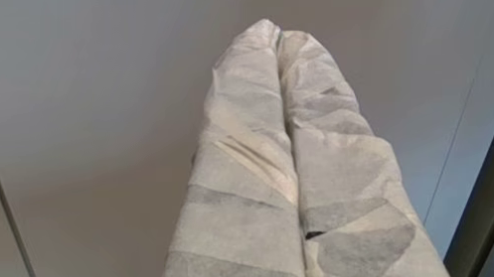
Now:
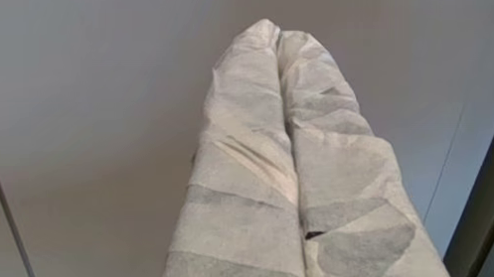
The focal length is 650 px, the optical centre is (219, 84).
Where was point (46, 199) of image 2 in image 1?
[39, 176]
